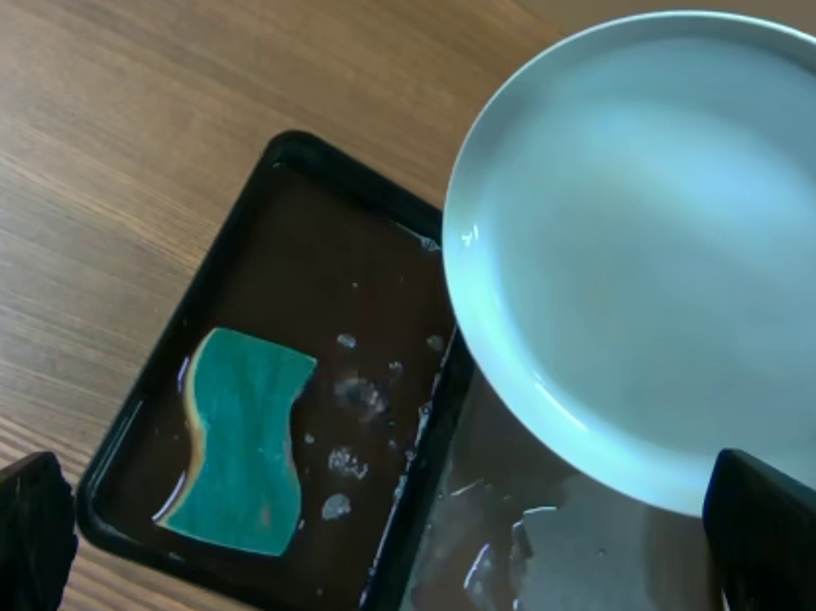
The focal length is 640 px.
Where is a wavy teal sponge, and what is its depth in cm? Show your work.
Location: (244, 437)
Opposite edges: (220, 544), (263, 341)
Apparent span = √((263 − 220)² + (544 − 341)²) = 208 px
Real span ≈ 11.6 cm
Depth = focal length × real span / apparent span = 640 × 11.6 / 208 = 35.7 cm
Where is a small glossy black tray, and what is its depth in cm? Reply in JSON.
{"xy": [197, 307], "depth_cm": 39.2}
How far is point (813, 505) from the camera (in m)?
0.073
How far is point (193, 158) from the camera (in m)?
0.423
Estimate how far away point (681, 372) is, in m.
0.245
